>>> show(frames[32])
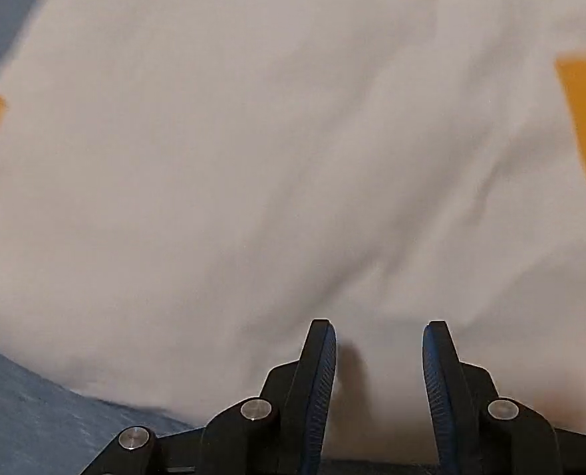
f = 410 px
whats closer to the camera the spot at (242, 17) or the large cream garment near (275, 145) The large cream garment near (275, 145)
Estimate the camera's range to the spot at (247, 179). 18.3 centimetres
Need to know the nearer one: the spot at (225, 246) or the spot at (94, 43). The spot at (225, 246)
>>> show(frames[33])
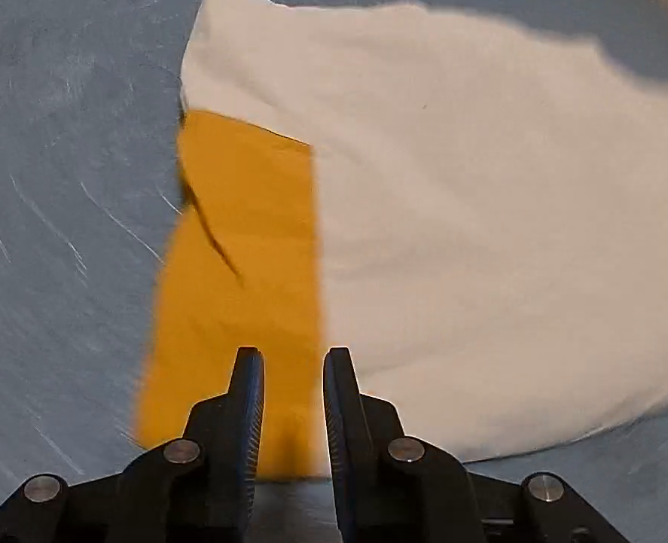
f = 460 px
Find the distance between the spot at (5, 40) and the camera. 32.1 centimetres
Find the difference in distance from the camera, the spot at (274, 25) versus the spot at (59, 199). 7.1 centimetres
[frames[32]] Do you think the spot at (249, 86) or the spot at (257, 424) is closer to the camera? The spot at (257, 424)
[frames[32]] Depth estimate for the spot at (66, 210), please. 20.9 centimetres
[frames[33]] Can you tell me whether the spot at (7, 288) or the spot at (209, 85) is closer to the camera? The spot at (7, 288)
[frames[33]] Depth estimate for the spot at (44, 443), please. 21.8 centimetres
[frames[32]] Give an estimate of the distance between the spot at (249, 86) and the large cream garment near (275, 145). 4.1 centimetres
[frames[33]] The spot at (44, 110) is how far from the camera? 30.5 centimetres
